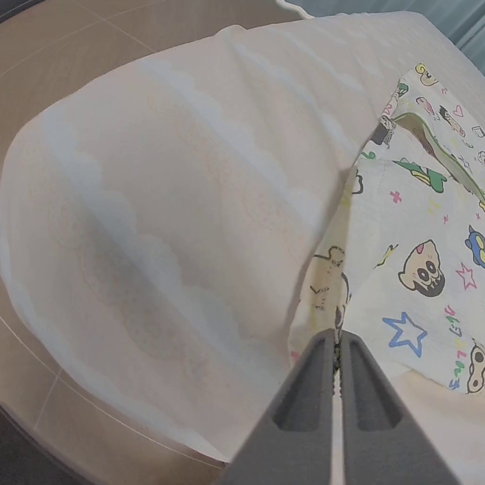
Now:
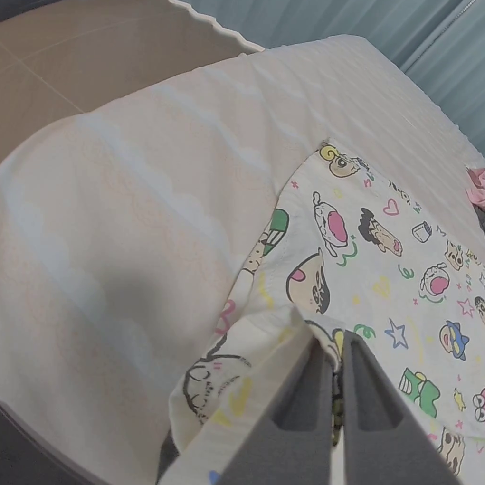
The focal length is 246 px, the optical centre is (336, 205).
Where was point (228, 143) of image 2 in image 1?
[356, 58]
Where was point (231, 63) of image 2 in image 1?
[338, 17]
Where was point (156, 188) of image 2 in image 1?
[327, 66]
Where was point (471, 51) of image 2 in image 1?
out of view
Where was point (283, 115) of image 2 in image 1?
[381, 53]
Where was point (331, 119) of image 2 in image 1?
[410, 65]
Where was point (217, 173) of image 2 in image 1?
[356, 70]
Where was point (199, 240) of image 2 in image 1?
[357, 94]
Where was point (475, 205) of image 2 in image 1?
out of view
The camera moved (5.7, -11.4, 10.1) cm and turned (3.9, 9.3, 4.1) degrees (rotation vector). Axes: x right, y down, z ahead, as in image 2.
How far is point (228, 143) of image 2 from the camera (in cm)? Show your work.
Match in image 1: (356, 58)
Lens distortion: too large to triangulate
Estimated depth ≈ 19.3 cm
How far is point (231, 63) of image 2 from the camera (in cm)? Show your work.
Match in image 1: (338, 17)
Lens distortion: too large to triangulate
Estimated depth ≈ 27.9 cm
